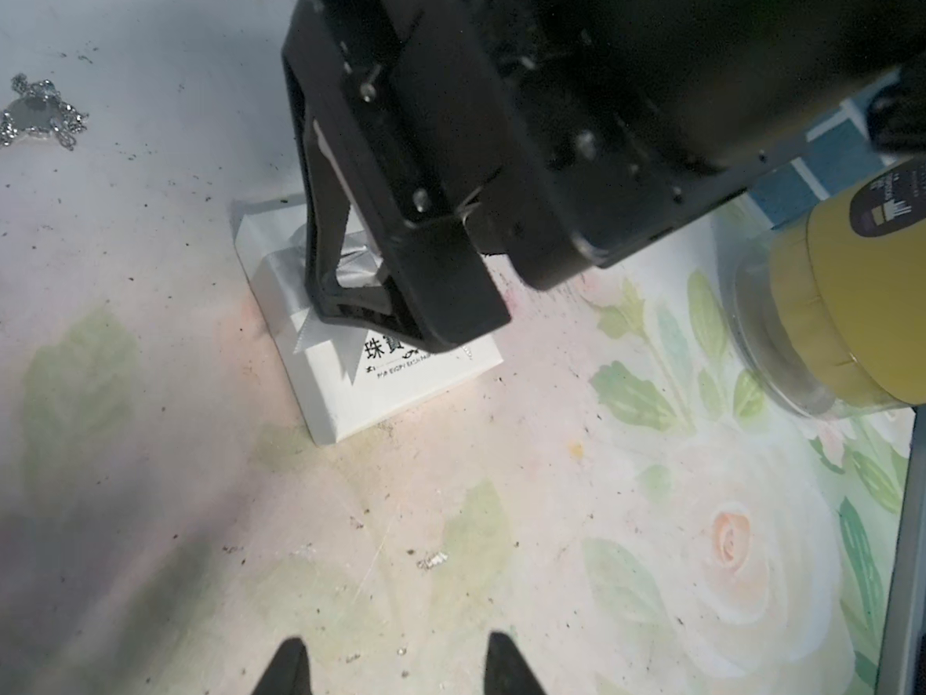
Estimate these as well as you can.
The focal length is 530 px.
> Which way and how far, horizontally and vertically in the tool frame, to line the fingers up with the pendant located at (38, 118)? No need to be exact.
4in to the left, then 3in up
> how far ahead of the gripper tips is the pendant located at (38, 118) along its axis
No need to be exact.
~4in
